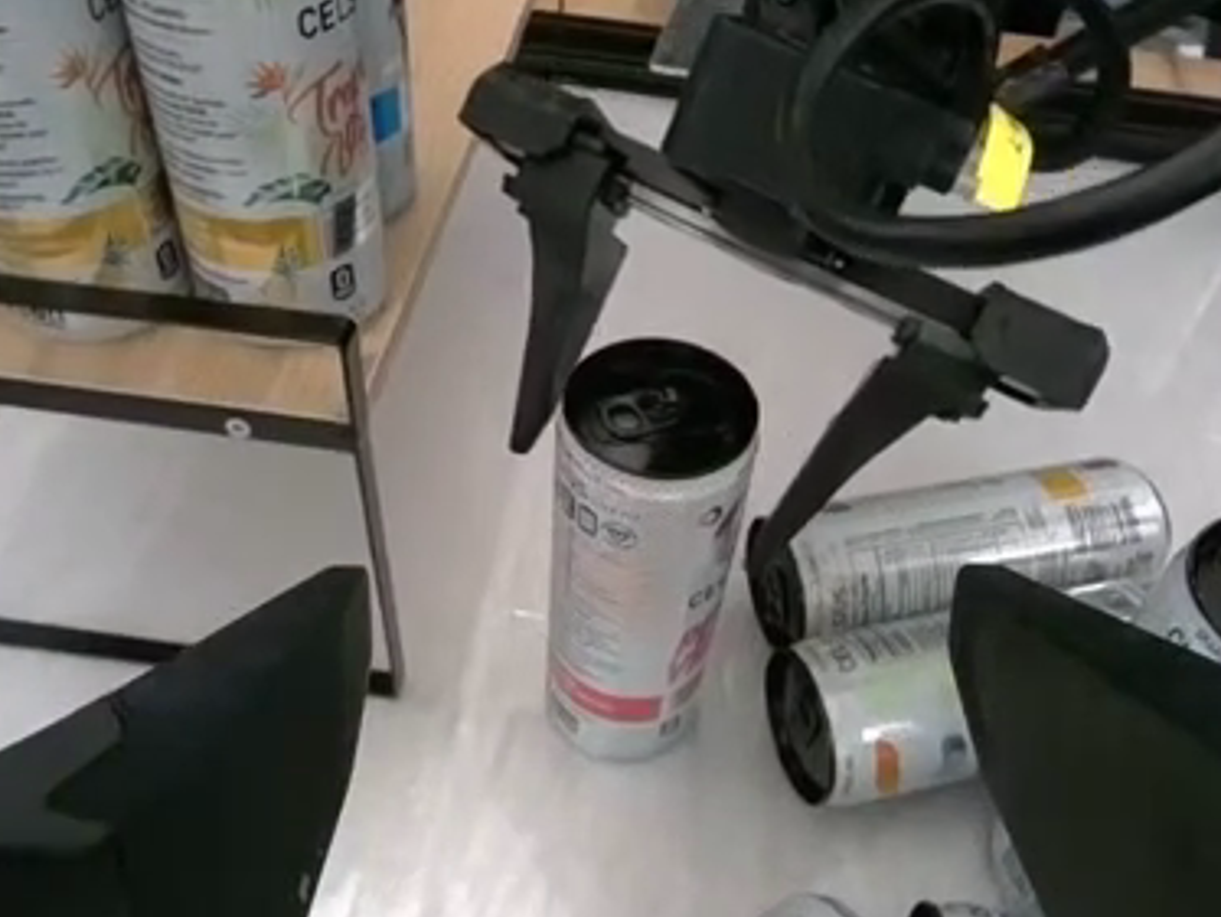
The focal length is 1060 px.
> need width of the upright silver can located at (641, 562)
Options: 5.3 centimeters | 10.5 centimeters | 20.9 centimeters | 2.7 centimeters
5.3 centimeters
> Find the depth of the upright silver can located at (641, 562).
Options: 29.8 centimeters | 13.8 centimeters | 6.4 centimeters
29.8 centimeters
